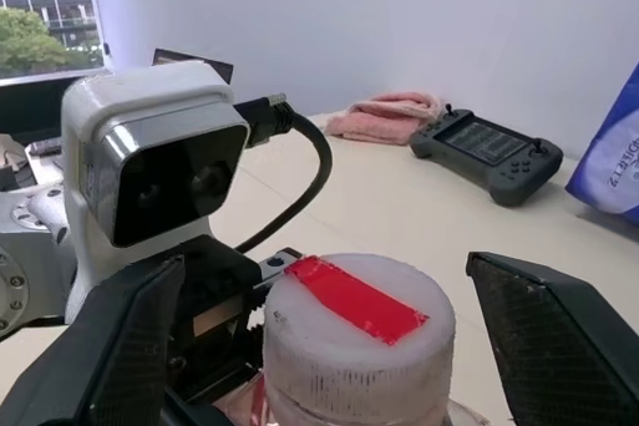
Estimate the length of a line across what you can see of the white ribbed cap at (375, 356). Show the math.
Actual size ≈ 3.7 cm
Endpoints: (264, 356), (451, 356)
Size in the image = 451 − 264 = 187 px
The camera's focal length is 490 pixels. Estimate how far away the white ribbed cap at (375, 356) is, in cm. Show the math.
Distance from the camera = focal length × actual size ÷ size in the image = 490 × 3.7 ÷ 187 = 9.7 cm
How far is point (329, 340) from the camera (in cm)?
9.2
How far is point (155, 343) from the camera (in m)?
0.08
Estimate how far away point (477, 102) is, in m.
0.73
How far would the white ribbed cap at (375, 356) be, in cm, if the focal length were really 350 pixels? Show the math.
Distance from the camera = focal length × actual size ÷ size in the image = 350 × 3.7 ÷ 187 = 6.9 cm
